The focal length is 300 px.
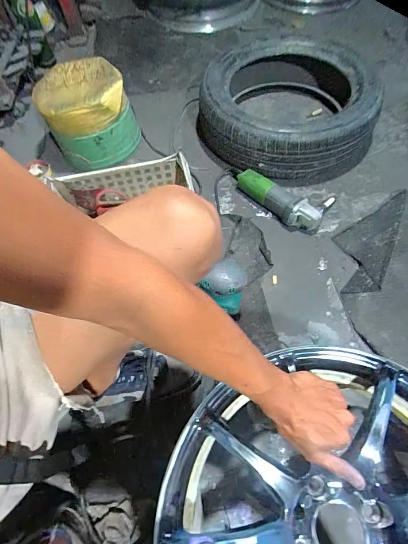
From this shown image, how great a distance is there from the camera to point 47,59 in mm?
1154

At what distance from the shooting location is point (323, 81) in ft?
3.650

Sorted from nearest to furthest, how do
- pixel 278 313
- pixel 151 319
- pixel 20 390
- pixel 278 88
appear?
pixel 151 319 → pixel 20 390 → pixel 278 313 → pixel 278 88

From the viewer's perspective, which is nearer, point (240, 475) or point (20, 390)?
point (20, 390)

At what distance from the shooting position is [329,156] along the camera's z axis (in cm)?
77.8

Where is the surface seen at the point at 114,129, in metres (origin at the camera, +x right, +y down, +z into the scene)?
(-0.250, -0.398, 0.836)

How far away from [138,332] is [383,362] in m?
0.356

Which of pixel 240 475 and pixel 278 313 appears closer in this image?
pixel 240 475

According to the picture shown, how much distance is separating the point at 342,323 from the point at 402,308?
140 millimetres

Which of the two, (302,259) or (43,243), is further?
(302,259)

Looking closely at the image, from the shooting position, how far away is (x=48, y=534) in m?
0.438

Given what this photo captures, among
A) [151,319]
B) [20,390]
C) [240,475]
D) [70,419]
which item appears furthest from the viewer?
[70,419]

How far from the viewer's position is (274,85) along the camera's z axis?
1.086m

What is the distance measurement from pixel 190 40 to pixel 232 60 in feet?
1.764

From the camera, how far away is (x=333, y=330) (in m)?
0.646

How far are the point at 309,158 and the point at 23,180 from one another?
75.2 centimetres

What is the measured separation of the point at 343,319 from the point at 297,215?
27.0cm

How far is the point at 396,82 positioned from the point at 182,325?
119.0cm

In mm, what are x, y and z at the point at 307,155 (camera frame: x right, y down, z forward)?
(264, -299, 766)

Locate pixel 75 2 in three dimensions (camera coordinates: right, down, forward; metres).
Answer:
(-0.507, -1.059, 1.179)

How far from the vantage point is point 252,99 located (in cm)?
109.3

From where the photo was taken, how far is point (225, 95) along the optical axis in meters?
0.833

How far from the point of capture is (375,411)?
38.7cm
